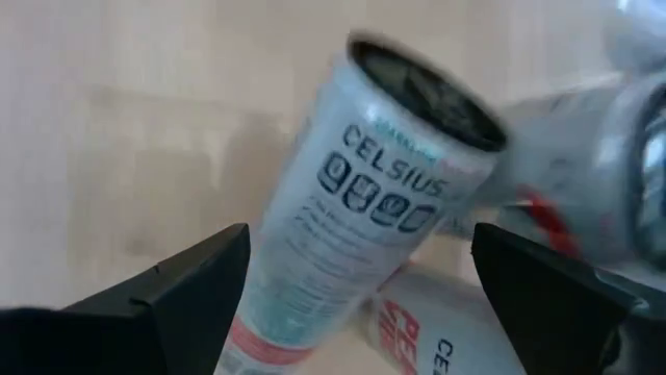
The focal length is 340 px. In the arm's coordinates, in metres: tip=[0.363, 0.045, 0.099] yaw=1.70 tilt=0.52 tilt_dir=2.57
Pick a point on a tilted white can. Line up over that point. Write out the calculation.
Tilted white can: at (364, 209)
Spot straight below the gripper: (364, 242)
Error right in the image ~ -0.006 m
Error up in the image ~ 0.011 m
Image right, in the arm's axes = (cos(yaw), sin(yaw)) = (cos(1.70), sin(1.70)) = (-0.129, 0.992)
Image up, in the arm's axes = (-sin(yaw), cos(yaw)) = (-0.992, -0.129)
Move = error right * image right + error up * image up = -0.006 * (-0.129, 0.992) + 0.011 * (-0.992, -0.129) = (-0.010, -0.007) m
New position = tip + move = (0.363, 0.045) + (-0.010, -0.007) = (0.353, 0.038) m
Distance to move = sqrt((-0.010)**2 + (-0.007)**2) = 0.012 m
Already lined up (within 0.02 m)? 0.012 < 0.02, so yes
